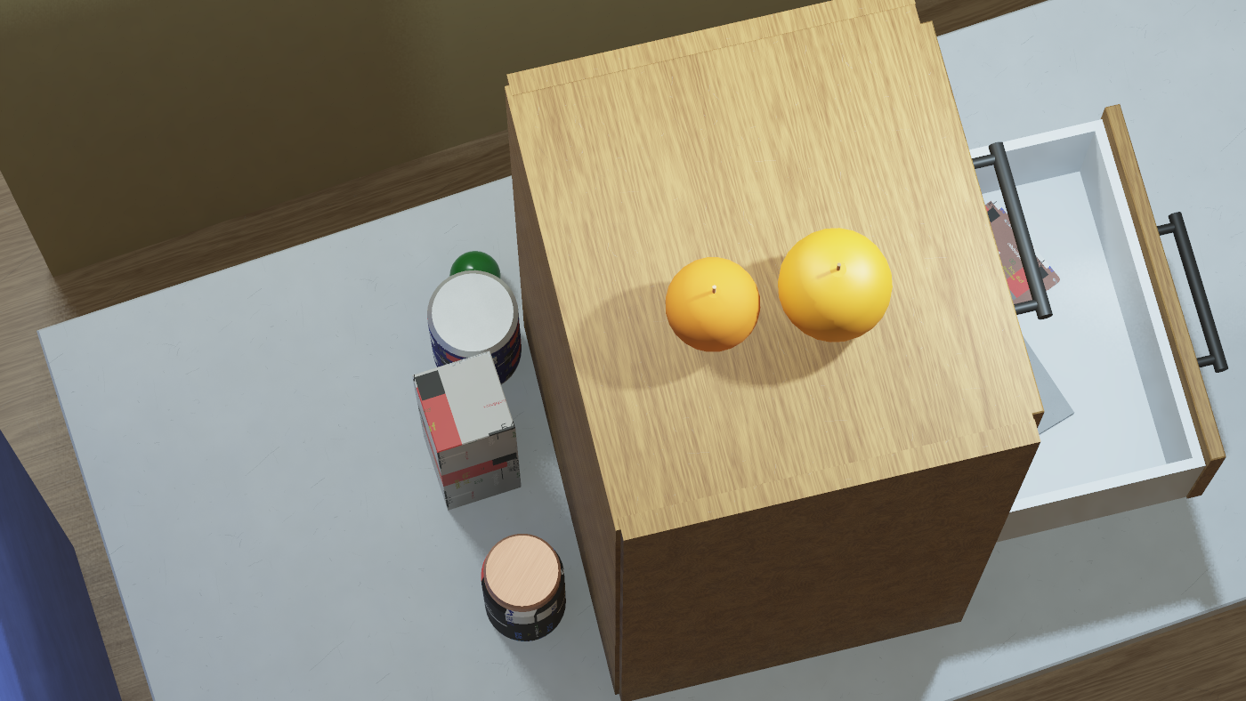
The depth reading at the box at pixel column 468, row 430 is 9.2 feet.
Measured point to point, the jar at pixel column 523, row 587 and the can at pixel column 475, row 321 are 0.7 feet apart.
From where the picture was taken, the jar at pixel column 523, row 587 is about 9.3 feet away.
